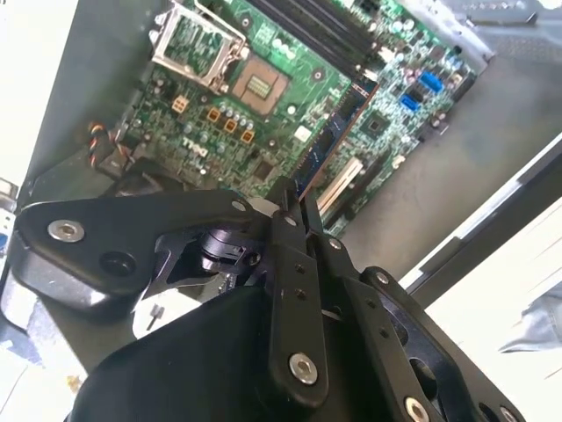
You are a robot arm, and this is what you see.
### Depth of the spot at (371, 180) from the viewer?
35.4 centimeters.

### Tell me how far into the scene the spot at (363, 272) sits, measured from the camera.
11.6 centimeters.

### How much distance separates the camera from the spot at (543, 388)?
82.3 centimeters.

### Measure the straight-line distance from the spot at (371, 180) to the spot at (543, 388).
84.4 centimeters.

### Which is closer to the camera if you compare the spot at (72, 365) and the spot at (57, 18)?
The spot at (72, 365).

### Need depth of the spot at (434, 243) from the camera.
25.7 centimeters.

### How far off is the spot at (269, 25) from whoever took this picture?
29.0 centimeters.

